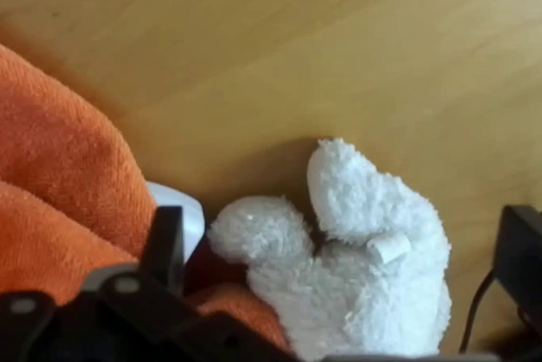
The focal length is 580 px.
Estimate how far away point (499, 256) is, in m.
0.159
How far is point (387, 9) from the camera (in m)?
0.242
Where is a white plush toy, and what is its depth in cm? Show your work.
Location: (357, 296)
Endpoints: (280, 320), (428, 201)
Span in pixels = √((428 − 280)² + (320 − 201)²) = 190 px
Real span ≈ 8.6 cm
Depth = focal length × real span / span in pixels = 580 × 8.6 / 190 = 26.3 cm
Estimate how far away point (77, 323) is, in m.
0.111
